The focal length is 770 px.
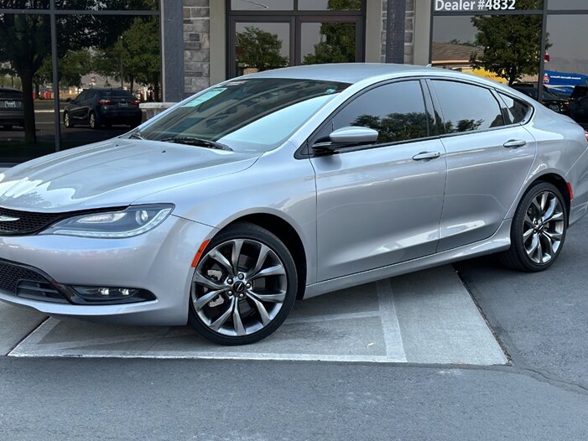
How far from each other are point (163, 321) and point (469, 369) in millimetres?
1768

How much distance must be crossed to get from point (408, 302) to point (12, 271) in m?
2.80

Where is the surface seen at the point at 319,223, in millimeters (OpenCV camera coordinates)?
(158, 18, 4826)

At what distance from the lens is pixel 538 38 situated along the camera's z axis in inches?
474

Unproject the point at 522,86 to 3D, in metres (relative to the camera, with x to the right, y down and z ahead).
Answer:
(3.62, -2.12, 12.20)

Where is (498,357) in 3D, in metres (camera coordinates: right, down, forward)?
(1.23, 0.82, 4.63)

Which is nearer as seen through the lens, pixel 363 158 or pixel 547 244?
pixel 363 158

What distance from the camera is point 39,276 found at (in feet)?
13.9

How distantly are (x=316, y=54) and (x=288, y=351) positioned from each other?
857 cm

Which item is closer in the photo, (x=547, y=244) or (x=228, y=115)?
(x=228, y=115)

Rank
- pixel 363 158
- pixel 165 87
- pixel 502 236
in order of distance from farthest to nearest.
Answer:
pixel 165 87
pixel 502 236
pixel 363 158

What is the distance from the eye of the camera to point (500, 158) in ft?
19.4

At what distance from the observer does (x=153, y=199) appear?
4243 millimetres

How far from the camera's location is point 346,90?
17.2ft

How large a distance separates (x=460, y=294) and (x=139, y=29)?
846cm

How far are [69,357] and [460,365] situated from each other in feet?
7.48

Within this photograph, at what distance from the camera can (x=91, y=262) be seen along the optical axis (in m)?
4.12

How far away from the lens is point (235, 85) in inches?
236

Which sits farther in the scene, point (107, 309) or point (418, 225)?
point (418, 225)

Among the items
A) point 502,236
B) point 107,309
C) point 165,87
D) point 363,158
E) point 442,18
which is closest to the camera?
point 107,309

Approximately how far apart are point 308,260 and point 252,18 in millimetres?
8384

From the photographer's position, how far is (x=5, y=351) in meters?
4.60

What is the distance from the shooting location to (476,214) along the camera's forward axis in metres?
5.83
